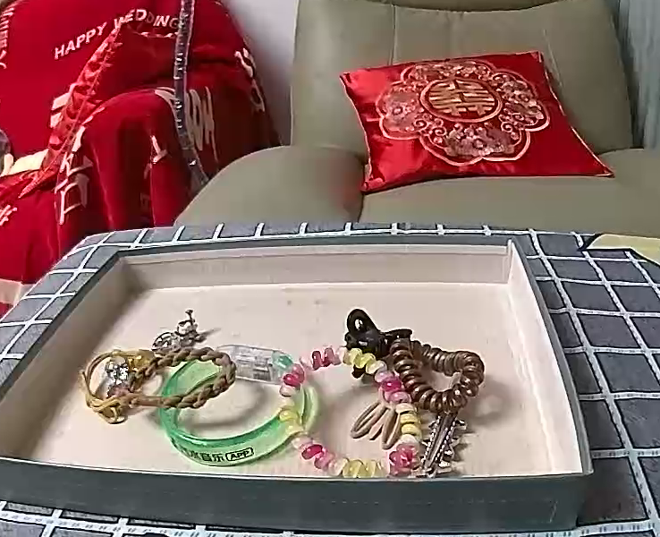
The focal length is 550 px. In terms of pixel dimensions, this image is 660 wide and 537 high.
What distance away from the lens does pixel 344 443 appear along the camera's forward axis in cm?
24.5

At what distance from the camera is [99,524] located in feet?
0.71

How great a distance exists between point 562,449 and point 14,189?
1237 millimetres

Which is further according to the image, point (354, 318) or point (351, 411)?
point (354, 318)

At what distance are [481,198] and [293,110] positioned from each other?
2.027 feet

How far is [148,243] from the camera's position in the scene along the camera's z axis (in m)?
0.49

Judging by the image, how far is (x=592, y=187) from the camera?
77.5cm

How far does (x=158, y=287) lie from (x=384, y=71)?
2.670ft

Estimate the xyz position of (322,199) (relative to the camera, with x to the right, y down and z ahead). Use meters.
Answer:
(-0.012, -0.098, 0.771)

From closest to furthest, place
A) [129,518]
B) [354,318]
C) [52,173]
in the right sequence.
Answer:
[129,518], [354,318], [52,173]

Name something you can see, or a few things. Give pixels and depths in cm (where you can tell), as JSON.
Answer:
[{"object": "jewelry", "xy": [286, 389], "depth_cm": 25.2}, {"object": "beaded bracelet", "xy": [340, 416]}, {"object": "shallow tray", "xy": [268, 488], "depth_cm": 19.2}]

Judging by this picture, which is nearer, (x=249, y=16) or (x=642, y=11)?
(x=642, y=11)

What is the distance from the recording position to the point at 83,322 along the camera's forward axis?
0.35m

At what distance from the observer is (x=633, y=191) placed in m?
0.76

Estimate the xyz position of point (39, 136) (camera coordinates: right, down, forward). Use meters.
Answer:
(-0.847, -0.418, 1.421)

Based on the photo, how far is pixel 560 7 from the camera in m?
1.14

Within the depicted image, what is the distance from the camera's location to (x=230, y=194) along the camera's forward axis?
77.6 cm

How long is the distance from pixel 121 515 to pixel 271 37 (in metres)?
1.63
